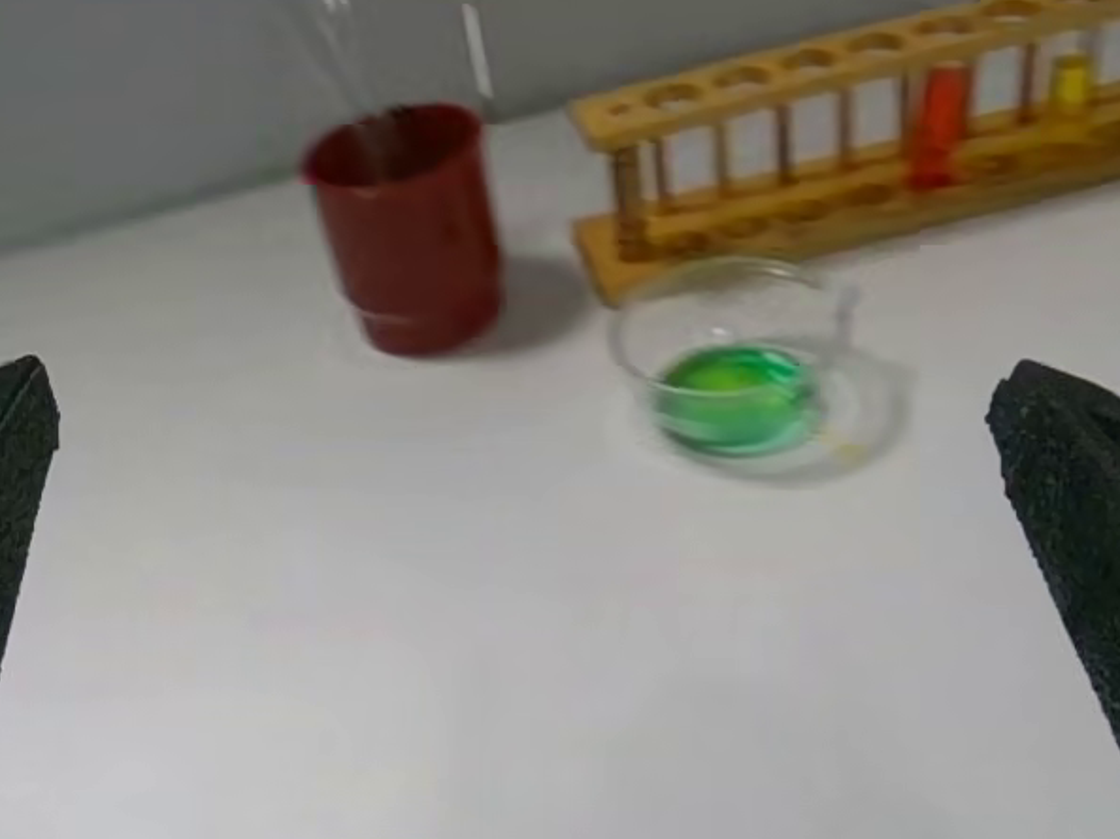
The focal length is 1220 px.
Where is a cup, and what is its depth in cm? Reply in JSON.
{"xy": [425, 202], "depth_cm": 50.5}
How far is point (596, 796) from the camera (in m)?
0.360
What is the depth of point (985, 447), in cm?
42.7
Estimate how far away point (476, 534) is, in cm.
45.6
